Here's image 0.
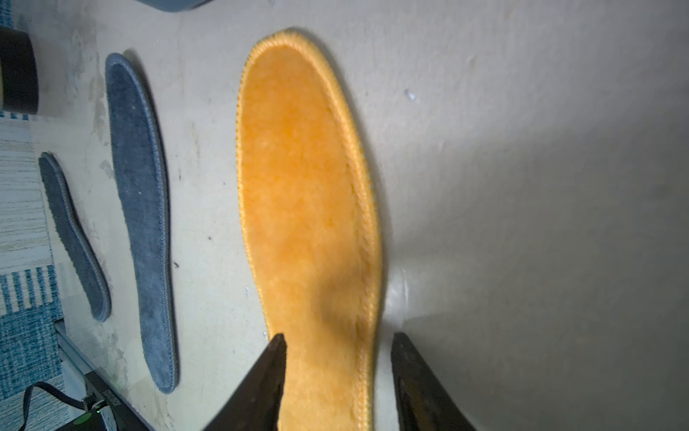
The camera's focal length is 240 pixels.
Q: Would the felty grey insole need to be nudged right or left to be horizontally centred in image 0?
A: right
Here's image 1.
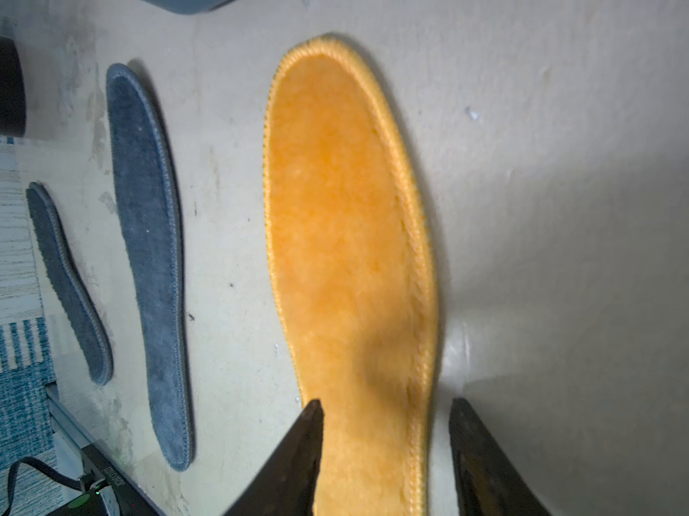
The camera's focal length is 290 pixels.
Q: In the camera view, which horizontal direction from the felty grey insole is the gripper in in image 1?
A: right
